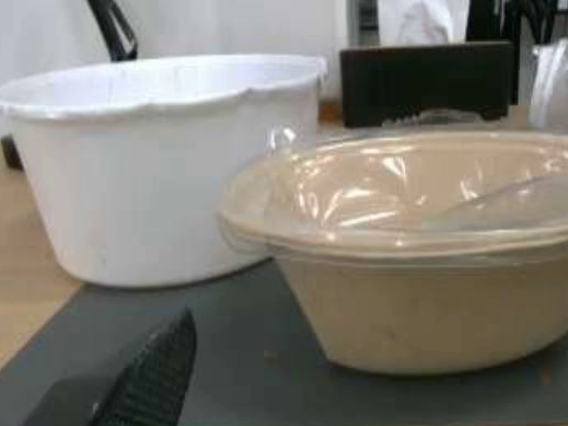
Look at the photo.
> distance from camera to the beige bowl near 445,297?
From the lens, the beige bowl near 445,297 is about 19.9 cm away.
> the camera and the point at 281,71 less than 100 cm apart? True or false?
true
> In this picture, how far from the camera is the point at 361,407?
From the lens, the point at 361,407 is about 22.5 cm away.
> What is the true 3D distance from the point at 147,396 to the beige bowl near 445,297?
The straight-line distance between the point at 147,396 and the beige bowl near 445,297 is 13.4 cm.
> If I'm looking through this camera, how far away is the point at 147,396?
Looking through the camera, the point at 147,396 is about 9.7 cm away.
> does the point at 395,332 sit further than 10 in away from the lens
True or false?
false
